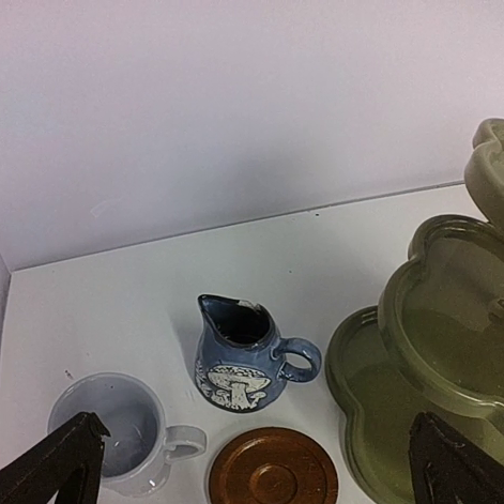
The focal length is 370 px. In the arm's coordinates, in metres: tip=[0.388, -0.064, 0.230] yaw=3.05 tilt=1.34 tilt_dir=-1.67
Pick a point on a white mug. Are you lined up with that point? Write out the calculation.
White mug: pixel (119, 427)
Spot straight below the gripper: below the picture
Gap right in the picture ≈ -0.108 m
Gap up in the picture ≈ 0.076 m
Picture right, in the arm's axes = (cos(yaw), sin(yaw)) = (cos(3.05), sin(3.05)) = (-0.996, 0.091)
Picture up, in the arm's axes = (-sin(yaw), cos(yaw)) = (-0.091, -0.996)
Move = gap right × picture right + gap up × picture up = -0.108 × (-0.996, 0.091) + 0.076 × (-0.091, -0.996) = (0.101, -0.086) m
Goal = tip + move = (0.388, -0.064) + (0.101, -0.086) = (0.489, -0.150) m
Distance to move = √(0.101² + (-0.086)²) = 0.133 m
Lined up (within 0.02 m)? 0.133 ≥ 0.02, so no
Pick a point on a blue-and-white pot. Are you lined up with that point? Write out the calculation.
Blue-and-white pot: pixel (237, 360)
Spot straight below the gripper: below the picture
Gap right in the picture ≈ -0.011 m
Gap up in the picture ≈ 0.134 m
Picture right, in the arm's axes = (cos(yaw), sin(yaw)) = (cos(3.05), sin(3.05)) = (-0.996, 0.091)
Picture up, in the arm's axes = (-sin(yaw), cos(yaw)) = (-0.091, -0.996)
Move = gap right × picture right + gap up × picture up = -0.011 × (-0.996, 0.091) + 0.134 × (-0.091, -0.996) = (-0.001, -0.134) m
Goal = tip + move = (0.388, -0.064) + (-0.001, -0.134) = (0.387, -0.198) m
Distance to move = √((-0.001)² + (-0.134)²) = 0.134 m
Lined up (within 0.02 m)? 0.134 ≥ 0.02, so no
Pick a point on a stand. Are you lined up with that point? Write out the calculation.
Stand: pixel (483, 353)
Spot straight below the gripper: below the picture
Gap right in the picture ≈ 0.167 m
Gap up in the picture ≈ 0.089 m
Picture right, in the arm's axes = (cos(yaw), sin(yaw)) = (cos(3.05), sin(3.05)) = (-0.996, 0.091)
Picture up, in the arm's axes = (-sin(yaw), cos(yaw)) = (-0.091, -0.996)
Move = gap right × picture right + gap up × picture up = 0.167 × (-0.996, 0.091) + 0.089 × (-0.091, -0.996) = (-0.174, -0.073) m
Goal = tip + move = (0.388, -0.064) + (-0.174, -0.073) = (0.214, -0.137) m
Distance to move = √((-0.174)² + (-0.073)²) = 0.189 m
Lined up (within 0.02 m)? 0.189 ≥ 0.02, so no
